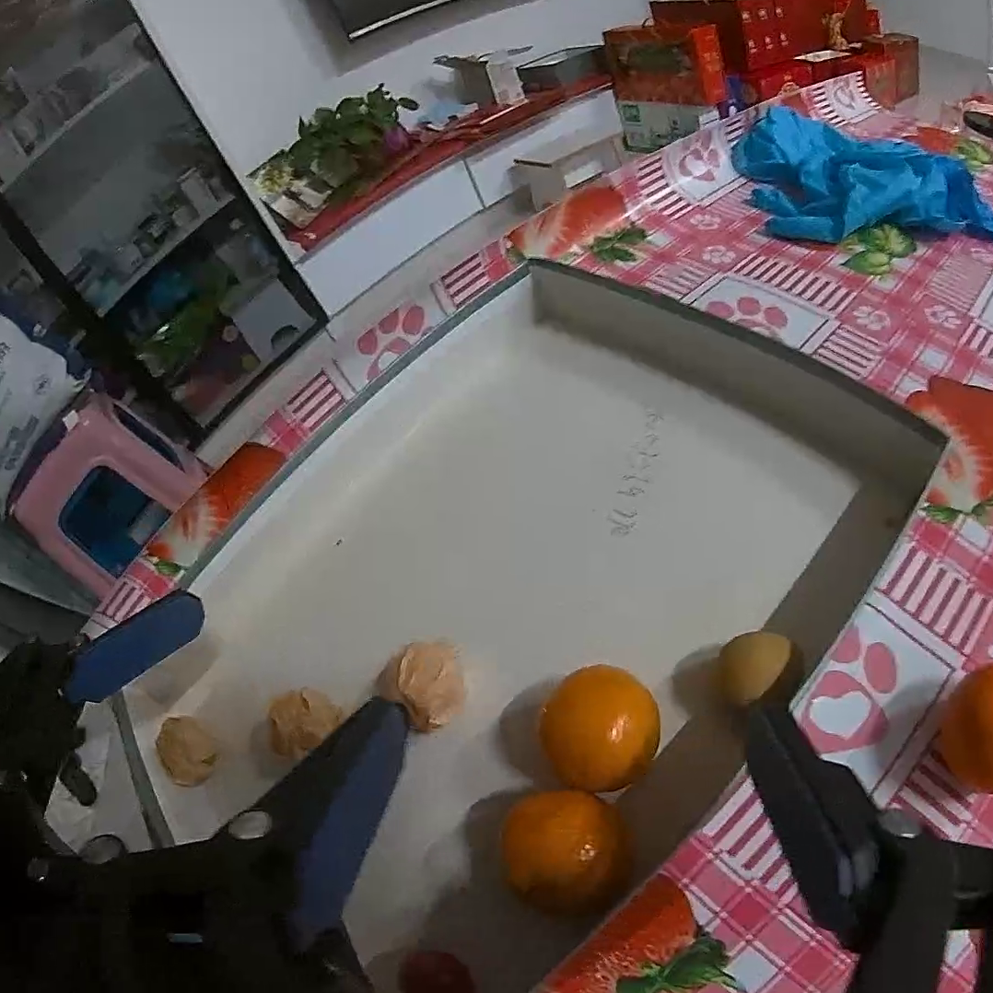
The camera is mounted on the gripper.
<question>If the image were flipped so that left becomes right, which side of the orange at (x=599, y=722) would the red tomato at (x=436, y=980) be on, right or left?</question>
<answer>right</answer>
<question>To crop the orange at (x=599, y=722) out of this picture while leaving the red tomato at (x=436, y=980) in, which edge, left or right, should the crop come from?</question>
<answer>right</answer>
